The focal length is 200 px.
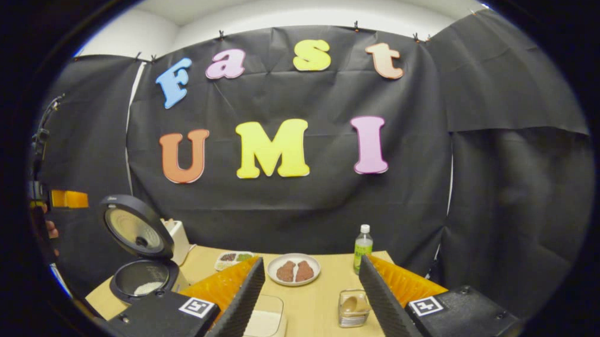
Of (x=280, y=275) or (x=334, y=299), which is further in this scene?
(x=280, y=275)

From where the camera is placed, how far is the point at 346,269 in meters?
0.620

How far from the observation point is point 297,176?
91.7cm

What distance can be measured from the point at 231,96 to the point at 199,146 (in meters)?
0.334

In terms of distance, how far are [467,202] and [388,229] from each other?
451 millimetres

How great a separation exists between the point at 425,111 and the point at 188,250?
145.0 centimetres

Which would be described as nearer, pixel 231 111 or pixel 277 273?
pixel 277 273

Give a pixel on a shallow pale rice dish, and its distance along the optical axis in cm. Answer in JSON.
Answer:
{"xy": [264, 323], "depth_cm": 34.3}

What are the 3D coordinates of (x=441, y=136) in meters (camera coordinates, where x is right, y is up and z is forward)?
(0.741, 0.211, 0.795)

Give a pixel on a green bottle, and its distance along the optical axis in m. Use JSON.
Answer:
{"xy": [363, 245], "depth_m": 0.556}

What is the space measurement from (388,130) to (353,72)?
392mm

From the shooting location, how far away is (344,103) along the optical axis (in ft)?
2.884

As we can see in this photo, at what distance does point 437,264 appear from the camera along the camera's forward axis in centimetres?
74.8

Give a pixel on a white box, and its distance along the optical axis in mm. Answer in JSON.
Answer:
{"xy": [177, 238], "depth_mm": 637}

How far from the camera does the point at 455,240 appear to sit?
0.672m

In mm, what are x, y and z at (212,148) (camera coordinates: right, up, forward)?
(-440, 120, 896)

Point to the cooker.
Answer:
[143,276]

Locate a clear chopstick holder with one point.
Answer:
(353, 309)

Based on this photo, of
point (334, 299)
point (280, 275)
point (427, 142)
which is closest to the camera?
point (334, 299)

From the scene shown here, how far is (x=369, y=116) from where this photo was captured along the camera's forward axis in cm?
86.5

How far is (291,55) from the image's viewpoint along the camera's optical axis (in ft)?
2.847

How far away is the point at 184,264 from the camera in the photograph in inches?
24.69
